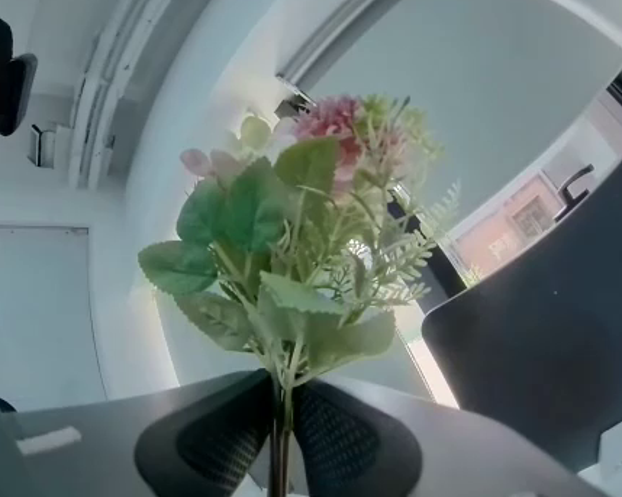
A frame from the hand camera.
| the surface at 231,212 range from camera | 9.2 cm |
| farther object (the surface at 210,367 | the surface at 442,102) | the surface at 210,367 |
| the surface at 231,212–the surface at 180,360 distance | 120.0 cm |
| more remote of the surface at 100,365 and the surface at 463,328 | the surface at 100,365 |
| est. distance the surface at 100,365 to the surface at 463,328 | 149.1 cm |
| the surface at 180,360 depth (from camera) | 92.6 cm |
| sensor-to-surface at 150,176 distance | 90.3 cm |
